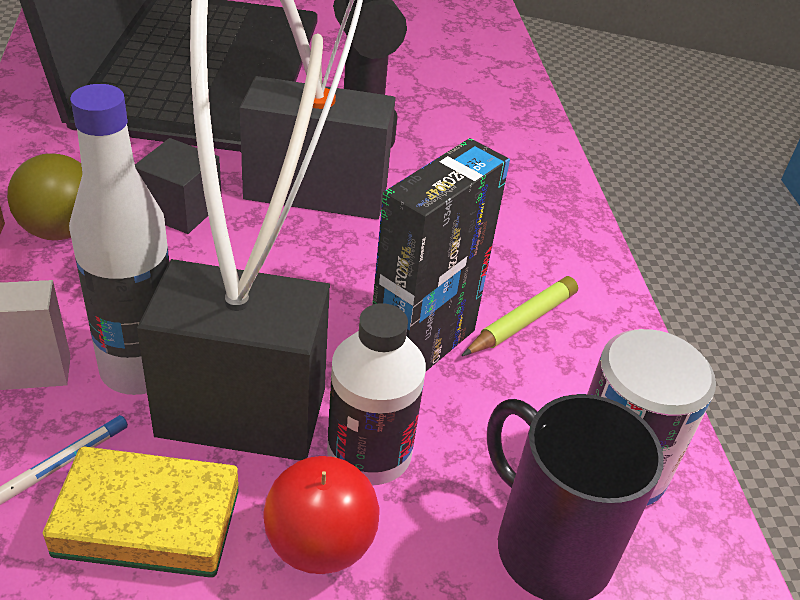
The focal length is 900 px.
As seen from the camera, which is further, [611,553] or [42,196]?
[42,196]

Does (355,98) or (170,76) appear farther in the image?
(170,76)

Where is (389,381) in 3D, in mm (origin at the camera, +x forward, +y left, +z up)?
(559, 7, -51)

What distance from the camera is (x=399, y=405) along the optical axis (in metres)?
0.57

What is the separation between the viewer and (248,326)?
56.5 centimetres

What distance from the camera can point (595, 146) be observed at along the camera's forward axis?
2537mm

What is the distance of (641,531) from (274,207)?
33.0cm

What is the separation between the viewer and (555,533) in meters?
0.52

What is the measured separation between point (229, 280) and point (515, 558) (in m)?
0.25

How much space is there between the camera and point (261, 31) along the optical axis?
1.06 meters

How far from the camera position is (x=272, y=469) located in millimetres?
624

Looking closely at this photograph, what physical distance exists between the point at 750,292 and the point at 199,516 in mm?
1843

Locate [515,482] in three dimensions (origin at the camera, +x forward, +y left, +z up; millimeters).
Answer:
(553, -71, -112)

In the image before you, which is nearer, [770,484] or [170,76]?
[170,76]

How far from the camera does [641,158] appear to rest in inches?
98.93

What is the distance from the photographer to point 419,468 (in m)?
0.64

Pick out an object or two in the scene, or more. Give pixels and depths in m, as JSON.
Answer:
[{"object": "block", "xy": [176, 183], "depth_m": 0.764}, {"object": "sponge", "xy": [143, 512], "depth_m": 0.560}]

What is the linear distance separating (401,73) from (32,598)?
0.70 m
